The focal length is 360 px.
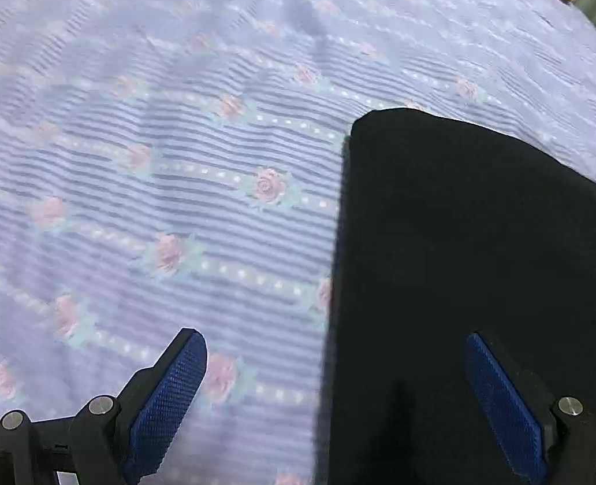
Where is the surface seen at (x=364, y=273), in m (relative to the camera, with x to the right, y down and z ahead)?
(0.034, 0.016, 0.179)

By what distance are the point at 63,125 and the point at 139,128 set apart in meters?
0.063

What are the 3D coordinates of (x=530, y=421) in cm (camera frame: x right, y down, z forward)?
(5.2, 4.2, 6.1)

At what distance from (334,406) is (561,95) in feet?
1.453

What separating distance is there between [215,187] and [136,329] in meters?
0.089

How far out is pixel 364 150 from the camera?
0.208 m

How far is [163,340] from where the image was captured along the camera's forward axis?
6.43 inches

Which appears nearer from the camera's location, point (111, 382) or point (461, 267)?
point (111, 382)

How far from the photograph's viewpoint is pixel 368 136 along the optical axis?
21.1cm

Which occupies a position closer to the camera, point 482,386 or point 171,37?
point 482,386

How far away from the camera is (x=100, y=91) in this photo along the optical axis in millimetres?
216

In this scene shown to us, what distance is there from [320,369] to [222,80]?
0.199 m

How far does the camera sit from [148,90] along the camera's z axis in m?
0.221

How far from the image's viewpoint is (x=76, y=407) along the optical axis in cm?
14.2

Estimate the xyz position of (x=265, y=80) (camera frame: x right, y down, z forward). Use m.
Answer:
(-0.025, -0.115, 0.236)

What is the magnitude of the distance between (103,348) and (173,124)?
14.1 centimetres

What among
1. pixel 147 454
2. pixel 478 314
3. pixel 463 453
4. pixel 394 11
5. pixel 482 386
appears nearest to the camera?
pixel 147 454

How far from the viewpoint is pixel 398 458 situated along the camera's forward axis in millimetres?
140

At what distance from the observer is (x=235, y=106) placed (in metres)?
0.223

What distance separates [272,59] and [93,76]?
0.143 m

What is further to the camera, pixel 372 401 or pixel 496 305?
pixel 496 305

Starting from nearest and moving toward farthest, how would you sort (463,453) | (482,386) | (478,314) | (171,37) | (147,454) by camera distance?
1. (147,454)
2. (482,386)
3. (463,453)
4. (478,314)
5. (171,37)

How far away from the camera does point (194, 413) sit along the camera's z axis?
15.2 cm
